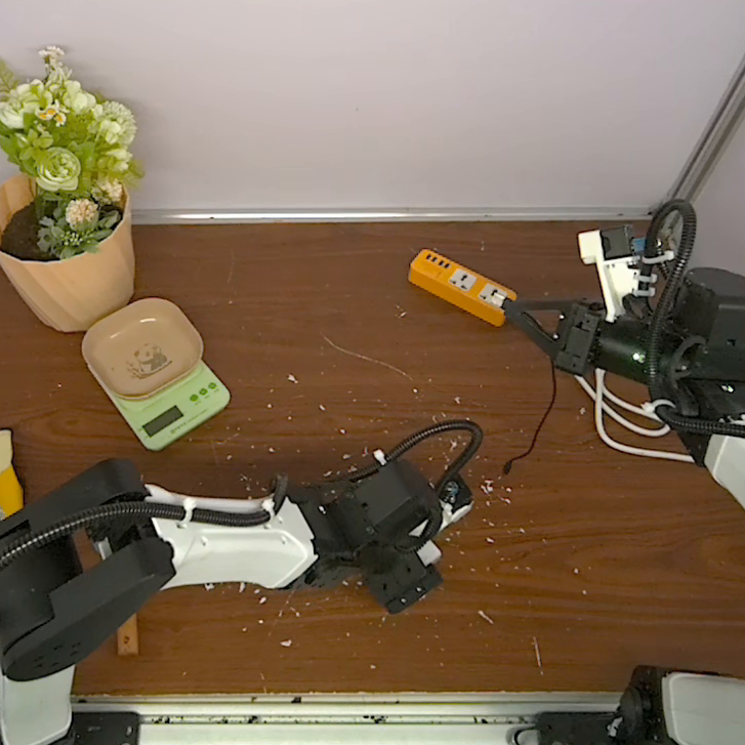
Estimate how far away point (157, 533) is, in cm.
49.6
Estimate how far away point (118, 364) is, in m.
1.012
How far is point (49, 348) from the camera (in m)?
1.088
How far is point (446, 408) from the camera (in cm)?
100.8
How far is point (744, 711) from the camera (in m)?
0.542
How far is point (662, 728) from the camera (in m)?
0.647
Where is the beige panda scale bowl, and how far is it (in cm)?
(142, 345), 102.9 cm
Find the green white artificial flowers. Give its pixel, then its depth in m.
(76, 149), 0.940 m
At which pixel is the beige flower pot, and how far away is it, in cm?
(95, 289), 99.2 cm
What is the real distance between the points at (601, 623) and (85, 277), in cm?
73.8
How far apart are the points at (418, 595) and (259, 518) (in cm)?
29.1
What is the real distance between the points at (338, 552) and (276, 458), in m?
0.330
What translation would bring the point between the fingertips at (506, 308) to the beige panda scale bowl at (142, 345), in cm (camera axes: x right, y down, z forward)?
-43.0, 5.9, 23.5
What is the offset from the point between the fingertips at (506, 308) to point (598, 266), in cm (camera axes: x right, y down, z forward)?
6.6, -4.3, -7.3
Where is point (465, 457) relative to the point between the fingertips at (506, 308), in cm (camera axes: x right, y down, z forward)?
-5.9, 14.5, -6.0
